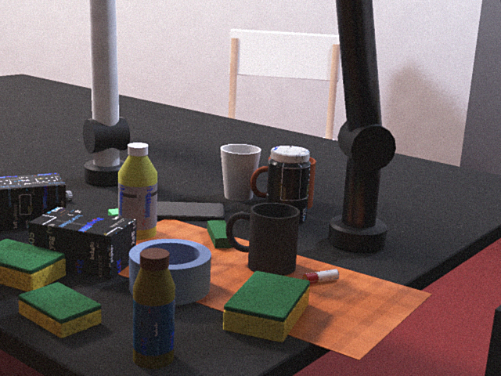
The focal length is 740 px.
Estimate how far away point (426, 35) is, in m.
3.834
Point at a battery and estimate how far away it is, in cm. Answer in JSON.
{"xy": [322, 276], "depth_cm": 99.5}
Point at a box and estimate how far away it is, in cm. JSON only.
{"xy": [86, 240], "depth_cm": 97.4}
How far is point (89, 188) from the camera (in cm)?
136.2
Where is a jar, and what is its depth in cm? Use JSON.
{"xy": [289, 178], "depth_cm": 119.0}
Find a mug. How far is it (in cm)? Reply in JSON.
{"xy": [269, 237], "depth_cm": 99.9}
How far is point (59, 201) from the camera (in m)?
1.156
